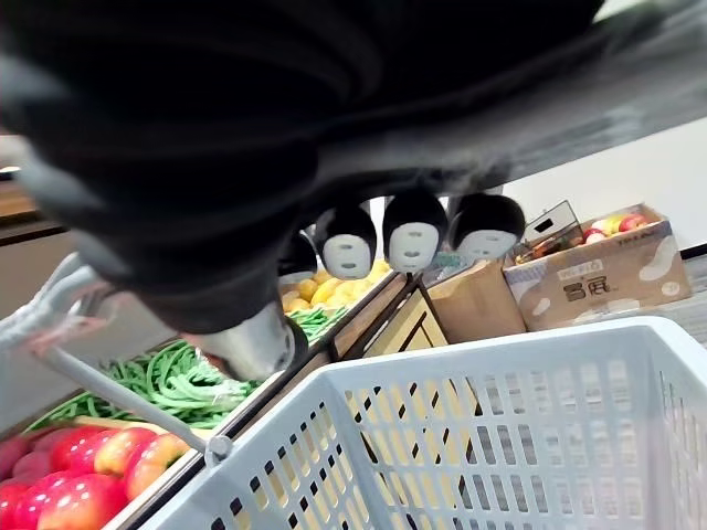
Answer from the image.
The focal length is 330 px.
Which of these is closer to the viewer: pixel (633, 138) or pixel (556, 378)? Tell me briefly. pixel (633, 138)
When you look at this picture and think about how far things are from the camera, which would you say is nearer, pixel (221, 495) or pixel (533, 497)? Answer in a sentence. Pretty sure it's pixel (221, 495).
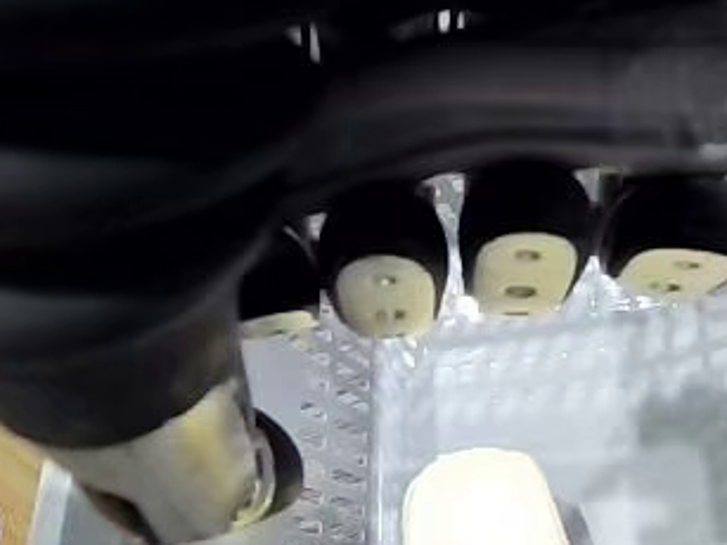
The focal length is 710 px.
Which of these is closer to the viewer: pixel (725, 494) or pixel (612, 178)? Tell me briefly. pixel (612, 178)
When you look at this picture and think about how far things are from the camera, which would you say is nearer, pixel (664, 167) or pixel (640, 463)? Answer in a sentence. Pretty sure it's pixel (664, 167).
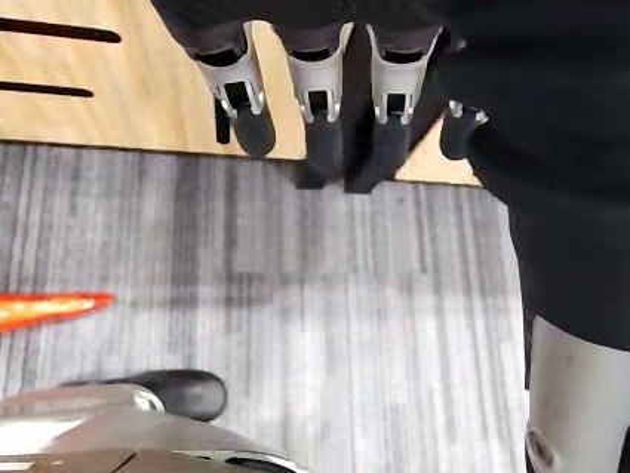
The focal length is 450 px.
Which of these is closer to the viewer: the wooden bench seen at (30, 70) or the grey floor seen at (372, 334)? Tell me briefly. the wooden bench
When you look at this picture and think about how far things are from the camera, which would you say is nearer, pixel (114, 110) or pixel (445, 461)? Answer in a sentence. Pretty sure it's pixel (114, 110).
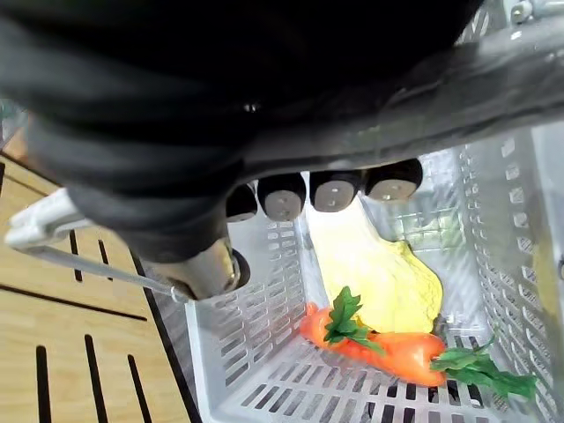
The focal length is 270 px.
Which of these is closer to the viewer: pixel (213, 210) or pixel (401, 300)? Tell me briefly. pixel (213, 210)
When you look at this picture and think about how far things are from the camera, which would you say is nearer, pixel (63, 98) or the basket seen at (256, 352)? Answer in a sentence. Pretty sure it's pixel (63, 98).
